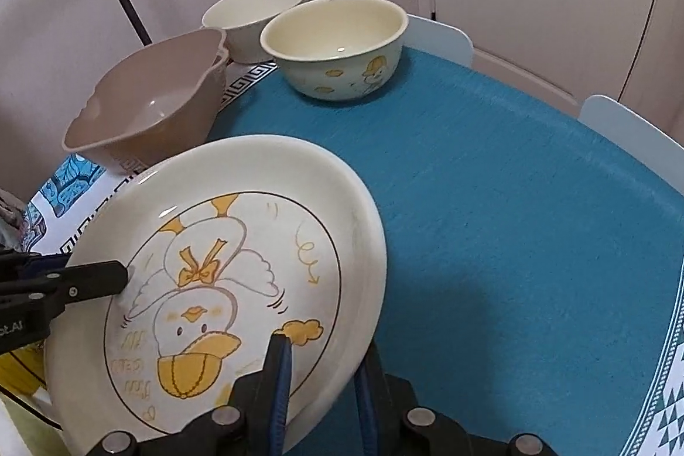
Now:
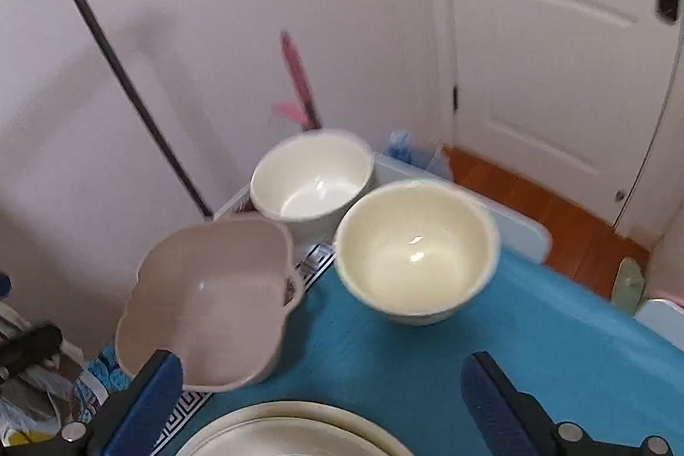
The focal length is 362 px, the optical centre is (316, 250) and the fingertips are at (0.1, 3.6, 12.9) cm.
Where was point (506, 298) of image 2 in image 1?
[433, 90]
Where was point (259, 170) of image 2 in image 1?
[211, 9]
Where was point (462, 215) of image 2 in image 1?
[383, 15]
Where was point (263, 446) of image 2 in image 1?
[174, 201]
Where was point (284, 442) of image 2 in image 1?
[196, 187]
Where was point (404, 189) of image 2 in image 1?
[329, 1]
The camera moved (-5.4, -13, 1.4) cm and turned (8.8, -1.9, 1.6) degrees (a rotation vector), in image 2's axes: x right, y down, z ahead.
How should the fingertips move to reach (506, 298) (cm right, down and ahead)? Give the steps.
Match in image 1: (433, 90)
Lens distortion: too large to triangulate
Depth by eye ≈ 26.1 cm
Right of the camera ≈ 15.4 cm
Down from the camera ≈ 3.9 cm
Offset = (right, down, depth) − fingertips = (15.4, 3.9, 26.1) − (0.1, 3.6, 12.9) = (15.3, 0.3, 13.2) cm
Between the fingers? no
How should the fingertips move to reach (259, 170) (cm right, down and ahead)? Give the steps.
Match in image 1: (211, 9)
Lens distortion: too large to triangulate
Depth by eye ≈ 34.7 cm
Right of the camera ≈ -5.6 cm
Down from the camera ≈ -7.9 cm
Offset = (right, down, depth) − fingertips = (-5.6, -7.9, 34.7) − (0.1, 3.6, 12.9) = (-5.7, -11.5, 21.8) cm
Between the fingers? no
